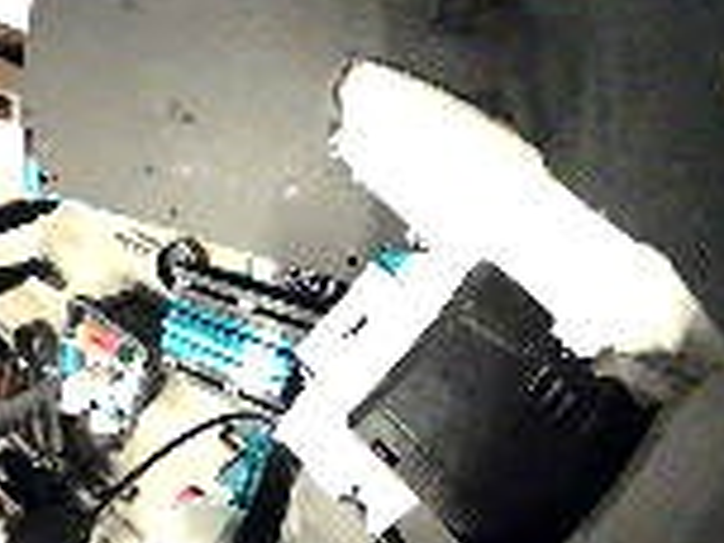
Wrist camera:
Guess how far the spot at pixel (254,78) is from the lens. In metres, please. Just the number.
0.314
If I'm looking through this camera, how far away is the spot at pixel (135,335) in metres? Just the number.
1.105
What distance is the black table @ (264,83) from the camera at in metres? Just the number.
0.314
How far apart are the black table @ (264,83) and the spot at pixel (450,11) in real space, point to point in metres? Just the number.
0.184
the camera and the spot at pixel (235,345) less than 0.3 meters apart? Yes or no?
No
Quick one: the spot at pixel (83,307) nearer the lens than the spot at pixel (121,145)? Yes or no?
No
